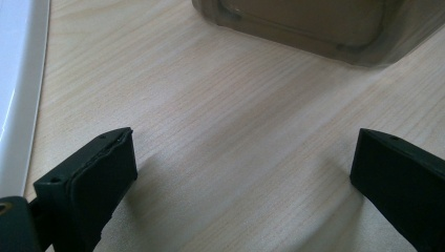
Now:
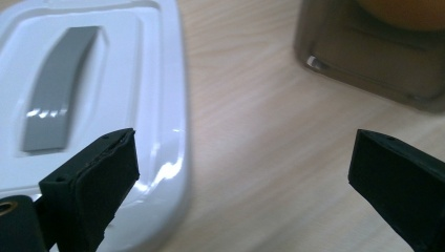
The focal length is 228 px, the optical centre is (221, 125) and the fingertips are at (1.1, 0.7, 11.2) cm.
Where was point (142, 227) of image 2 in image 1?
out of view
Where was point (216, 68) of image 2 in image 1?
[88, 33]
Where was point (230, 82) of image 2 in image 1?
[105, 50]
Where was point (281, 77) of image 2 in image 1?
[176, 36]
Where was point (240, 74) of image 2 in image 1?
[121, 37]
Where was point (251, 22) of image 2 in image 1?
out of view
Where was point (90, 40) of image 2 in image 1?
out of view
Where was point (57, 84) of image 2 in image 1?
out of view
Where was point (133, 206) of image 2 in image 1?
out of view
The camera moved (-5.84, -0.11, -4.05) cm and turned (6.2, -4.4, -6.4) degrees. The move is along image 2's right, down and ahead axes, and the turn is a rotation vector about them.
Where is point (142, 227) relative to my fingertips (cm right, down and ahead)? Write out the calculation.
In image 1: out of view, so can't triangulate
Depth by eye ≈ 12.0 cm
Right of the camera = (x - centre x) × depth / focal length = (142 - 221) × 12.0 / 228 = -4.2 cm
Down from the camera = (y - centre y) × depth / focal length = (227 - 125) × 12.0 / 228 = 5.4 cm
Offset = (right, down, depth) - fingertips = (-4.2, 5.4, 12.0) - (1.1, 0.7, 11.2) = (-5.3, 4.7, 0.8) cm
Between the fingers? no
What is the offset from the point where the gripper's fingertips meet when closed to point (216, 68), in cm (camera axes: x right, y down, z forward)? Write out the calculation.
In image 1: (88, 33)
Lens distortion: small
Corrected for the turn = (88, 33) rotated by (-6.2, 4.4, 6.4) degrees = (124, 51)
Disparity in x = 124 - 216 = -92 px
Pixels from centre = 124 - 221 = -97 px
Depth = (focal length × move right - pixels from centre × move ahead) / disparity = (228 × (-5.84) - (-97) × (-4.05)) / (-92) = (-1331.52 - 392.85) / (-92) = -1724.37 / (-92) = 18.7 cm
Right of the camera = (x - centre x) × depth / focal length = (216 - 221) × 18.7 / 228 = -0.4 cm
Down from the camera = (y - centre y) × depth / focal length = (68 - 125) × 18.7 / 228 = -4.7 cm
Offset = (right, down, depth) - fingertips = (-0.4, -4.7, 18.7) - (1.1, 0.7, 11.2) = (-1.5, -5.4, 7.5) cm
Between the fingers? no
